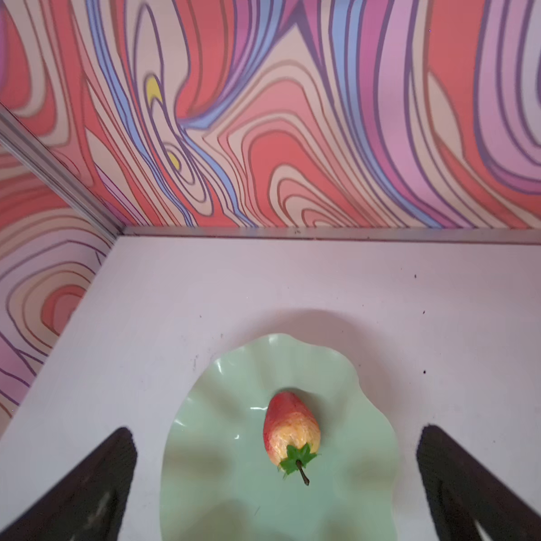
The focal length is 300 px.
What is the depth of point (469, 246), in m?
0.383
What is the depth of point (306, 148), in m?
0.409
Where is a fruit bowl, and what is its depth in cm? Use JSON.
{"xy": [227, 497], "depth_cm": 32.2}
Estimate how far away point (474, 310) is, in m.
0.343
